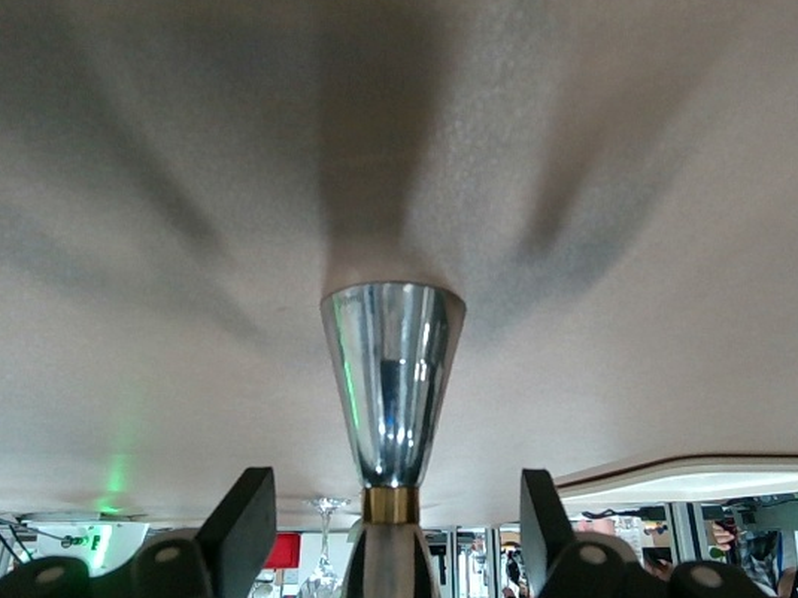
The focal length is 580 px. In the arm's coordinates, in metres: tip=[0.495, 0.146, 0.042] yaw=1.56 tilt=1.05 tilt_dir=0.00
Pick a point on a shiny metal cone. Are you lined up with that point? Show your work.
Shiny metal cone: at (391, 373)
Where the gripper would land, going straight down: (394, 339)
Gap right in the image ~ 0.002 m
Gap up in the image ~ 0.038 m, ignoring height (the point only appears below the landing spot because of the viewpoint)
Image right, in the arm's axes = (cos(yaw), sin(yaw)) = (cos(1.56), sin(1.56)) = (0.011, 1.000)
Image up, in the arm's axes = (-sin(yaw), cos(yaw)) = (-1.000, 0.011)
Move = gap right * image right + gap up * image up = 0.002 * (0.011, 1.000) + 0.038 * (-1.000, 0.011) = (-0.038, 0.002) m
Goal = tip + move = (0.495, 0.146) + (-0.038, 0.002) = (0.457, 0.148) m
Length of the move = sqrt((-0.038)**2 + 0.002**2) = 0.038 m
Lined up (within 0.02 m)? 0.038 >= 0.02, so no
